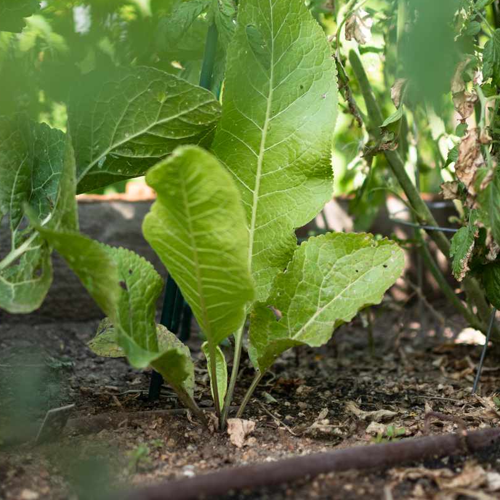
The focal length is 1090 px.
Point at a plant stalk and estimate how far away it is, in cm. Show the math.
Pixel: (410, 185)
Edges: (349, 52), (482, 324)
Size in the image = √((482 − 349)² + (324 − 52)²) = 303 px
Real size ≈ 33.7 cm
Depth = focal length × real size / size in the image = 1090 × 33.7 / 303 = 121.2 cm
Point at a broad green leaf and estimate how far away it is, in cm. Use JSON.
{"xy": [276, 115], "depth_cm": 104.2}
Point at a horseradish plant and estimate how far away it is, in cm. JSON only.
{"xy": [245, 213], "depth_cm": 104.7}
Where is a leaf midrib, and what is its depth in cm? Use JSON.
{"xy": [263, 124], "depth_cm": 104.1}
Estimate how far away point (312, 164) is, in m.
1.041
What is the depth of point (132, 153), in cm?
102.6
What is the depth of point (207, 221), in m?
0.908
